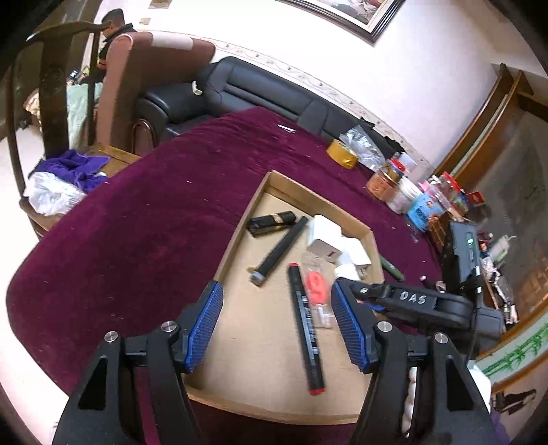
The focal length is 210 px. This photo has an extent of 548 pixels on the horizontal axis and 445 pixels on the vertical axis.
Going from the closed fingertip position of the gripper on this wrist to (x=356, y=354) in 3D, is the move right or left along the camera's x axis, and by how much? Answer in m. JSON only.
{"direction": "right", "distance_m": 0.034}

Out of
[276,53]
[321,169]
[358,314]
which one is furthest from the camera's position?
[276,53]

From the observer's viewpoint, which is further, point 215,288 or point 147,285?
point 147,285

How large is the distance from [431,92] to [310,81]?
3.600 feet

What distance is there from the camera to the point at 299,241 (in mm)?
279

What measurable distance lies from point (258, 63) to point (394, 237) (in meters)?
1.665

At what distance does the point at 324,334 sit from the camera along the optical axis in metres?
0.201

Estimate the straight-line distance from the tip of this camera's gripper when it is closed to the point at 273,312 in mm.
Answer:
78

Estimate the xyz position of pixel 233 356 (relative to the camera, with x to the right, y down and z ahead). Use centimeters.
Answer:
(-3.5, 10.4, 14.8)

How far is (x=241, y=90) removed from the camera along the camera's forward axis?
126.9 centimetres

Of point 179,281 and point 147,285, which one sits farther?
point 179,281

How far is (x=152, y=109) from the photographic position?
895 millimetres

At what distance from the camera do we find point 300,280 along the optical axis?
0.723 feet

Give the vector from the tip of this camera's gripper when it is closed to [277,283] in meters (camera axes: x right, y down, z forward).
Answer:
(0.002, 0.022, 0.089)

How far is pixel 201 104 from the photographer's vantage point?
1.181 metres

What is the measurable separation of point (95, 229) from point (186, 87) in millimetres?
1467

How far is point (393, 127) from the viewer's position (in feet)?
4.786

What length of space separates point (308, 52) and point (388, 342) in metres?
1.842

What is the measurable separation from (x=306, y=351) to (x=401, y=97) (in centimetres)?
195.0

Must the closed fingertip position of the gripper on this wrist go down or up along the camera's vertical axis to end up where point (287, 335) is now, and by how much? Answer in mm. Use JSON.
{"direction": "down", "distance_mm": 65}

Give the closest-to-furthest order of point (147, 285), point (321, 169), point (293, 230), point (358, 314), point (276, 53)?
point (358, 314)
point (147, 285)
point (293, 230)
point (321, 169)
point (276, 53)

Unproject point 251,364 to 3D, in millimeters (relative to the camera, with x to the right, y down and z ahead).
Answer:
(-20, 112, 150)

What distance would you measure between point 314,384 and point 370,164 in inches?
56.91

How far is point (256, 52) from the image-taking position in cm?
123.7

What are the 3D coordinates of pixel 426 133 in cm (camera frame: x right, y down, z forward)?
(138.7, -89.2, 139.9)

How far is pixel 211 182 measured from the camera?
0.276m
